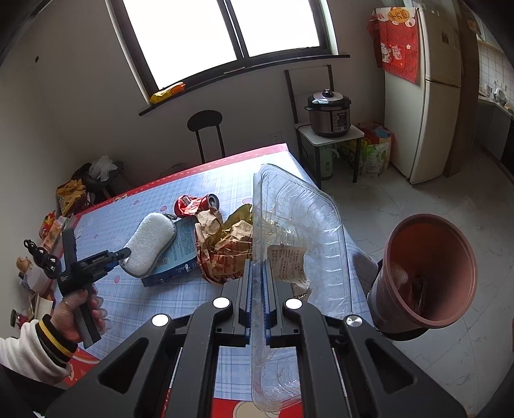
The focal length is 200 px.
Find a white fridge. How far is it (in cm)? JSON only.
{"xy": [418, 141], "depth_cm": 96.0}
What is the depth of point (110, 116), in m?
1.017
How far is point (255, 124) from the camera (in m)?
1.346
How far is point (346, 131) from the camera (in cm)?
108.3
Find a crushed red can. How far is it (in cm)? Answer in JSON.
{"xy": [188, 205], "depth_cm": 45.4}
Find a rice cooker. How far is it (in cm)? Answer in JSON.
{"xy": [329, 108], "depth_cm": 95.4}
